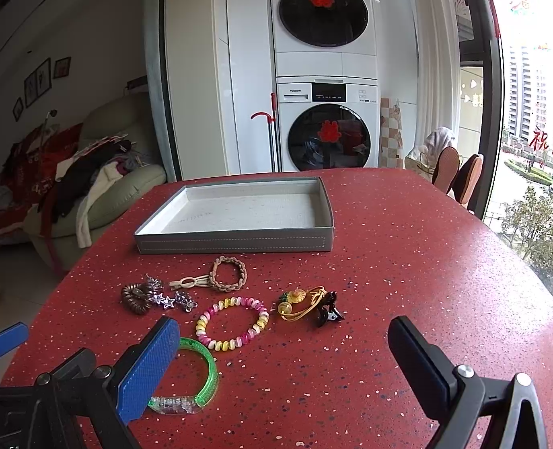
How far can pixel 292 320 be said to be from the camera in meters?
0.204

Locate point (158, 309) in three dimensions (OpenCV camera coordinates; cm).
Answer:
(-13.3, 9.2, 24.2)

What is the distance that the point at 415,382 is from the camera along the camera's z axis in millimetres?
69

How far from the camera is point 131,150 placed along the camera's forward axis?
126.6cm

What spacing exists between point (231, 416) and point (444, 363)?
0.500 ft

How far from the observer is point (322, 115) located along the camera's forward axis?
1.300 m

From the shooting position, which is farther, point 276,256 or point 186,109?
point 186,109

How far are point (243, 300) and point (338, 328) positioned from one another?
9.8 centimetres

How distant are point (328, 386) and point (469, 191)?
1.112 meters

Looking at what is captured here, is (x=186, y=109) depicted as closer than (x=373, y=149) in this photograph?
Yes

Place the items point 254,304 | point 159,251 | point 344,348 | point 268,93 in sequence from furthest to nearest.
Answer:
point 268,93, point 159,251, point 254,304, point 344,348

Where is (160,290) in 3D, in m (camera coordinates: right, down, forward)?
(-0.139, 0.075, 0.264)

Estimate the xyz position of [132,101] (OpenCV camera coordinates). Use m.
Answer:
(-1.008, -0.890, 1.370)

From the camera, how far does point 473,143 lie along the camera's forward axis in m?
1.419

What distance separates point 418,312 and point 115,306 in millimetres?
345

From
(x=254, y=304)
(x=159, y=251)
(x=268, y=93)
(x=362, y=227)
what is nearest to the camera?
(x=254, y=304)

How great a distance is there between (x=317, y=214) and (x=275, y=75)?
1.159 metres

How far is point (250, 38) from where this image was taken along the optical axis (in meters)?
1.136

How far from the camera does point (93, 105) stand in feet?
5.629

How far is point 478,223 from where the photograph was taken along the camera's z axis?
35.3 centimetres

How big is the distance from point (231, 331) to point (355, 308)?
123 mm

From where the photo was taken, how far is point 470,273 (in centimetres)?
24.6

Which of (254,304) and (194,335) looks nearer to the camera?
(194,335)
